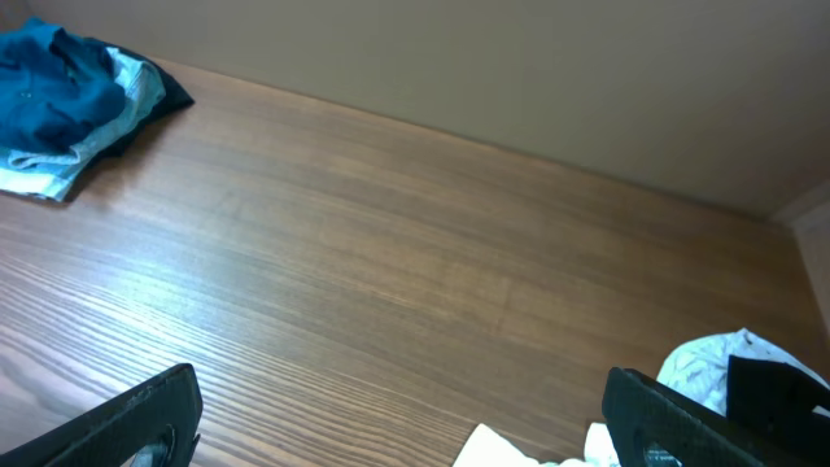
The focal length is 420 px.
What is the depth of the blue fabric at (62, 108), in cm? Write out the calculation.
Actual size ≈ 18.8 cm
Opposite edges: (62, 29), (62, 152)
Size in the image = 152 - 29 = 123 px
Distance from the camera = focal length · actual size / size in the image = 420 · 18.8 / 123 = 64.2 cm
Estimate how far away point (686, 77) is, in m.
0.610
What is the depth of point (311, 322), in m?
0.574
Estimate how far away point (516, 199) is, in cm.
74.2
